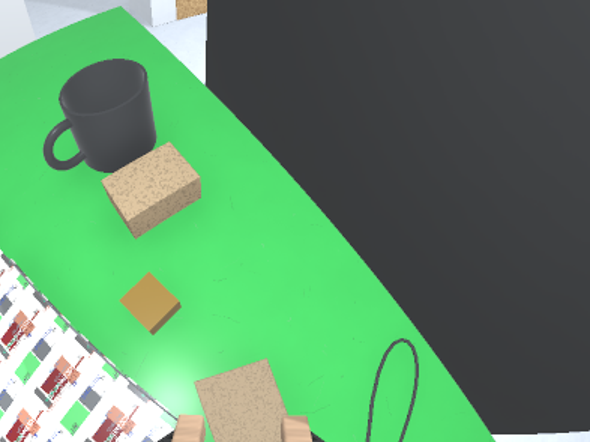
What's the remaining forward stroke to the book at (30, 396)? 7.0 centimetres.
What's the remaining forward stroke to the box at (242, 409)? 9.0 centimetres.
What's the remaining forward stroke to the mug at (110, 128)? 18.2 centimetres.
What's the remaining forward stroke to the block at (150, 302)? 13.6 centimetres.
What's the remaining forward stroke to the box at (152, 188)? 17.8 centimetres.
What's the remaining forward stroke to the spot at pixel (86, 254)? 17.2 centimetres.
